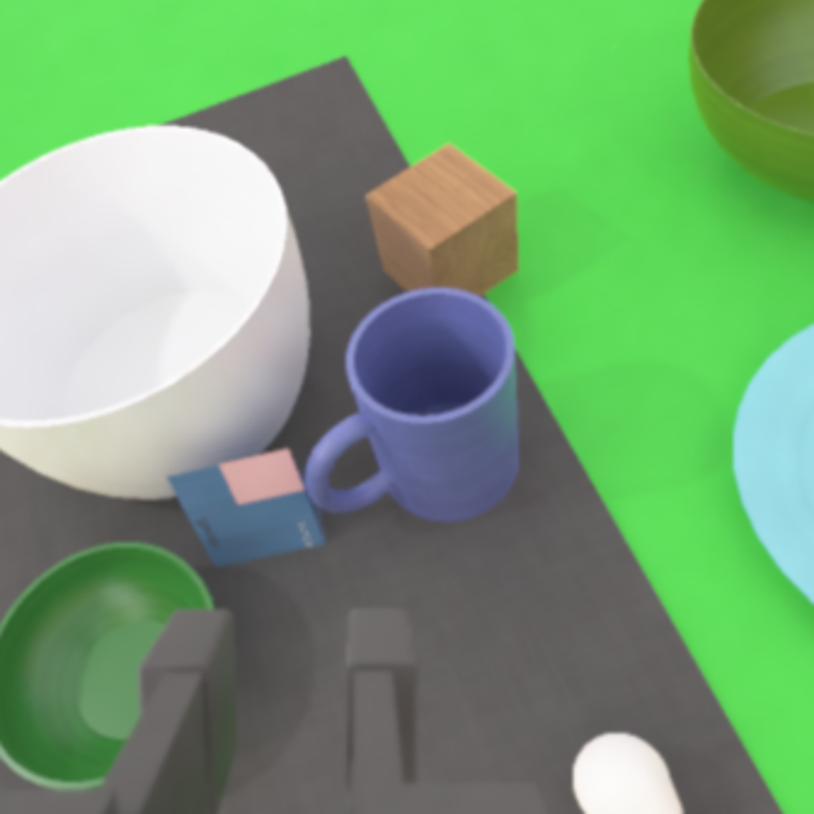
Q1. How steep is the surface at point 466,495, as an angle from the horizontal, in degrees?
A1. 90 degrees

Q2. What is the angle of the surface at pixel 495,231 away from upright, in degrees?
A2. 0 degrees

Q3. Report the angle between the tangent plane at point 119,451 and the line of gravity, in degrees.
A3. 3 degrees

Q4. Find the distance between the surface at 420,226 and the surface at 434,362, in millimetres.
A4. 77 mm

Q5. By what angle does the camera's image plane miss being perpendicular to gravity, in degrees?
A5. 35 degrees

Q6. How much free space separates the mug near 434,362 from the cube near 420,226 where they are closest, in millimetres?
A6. 55 mm

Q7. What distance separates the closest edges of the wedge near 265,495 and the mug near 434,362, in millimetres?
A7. 8 mm

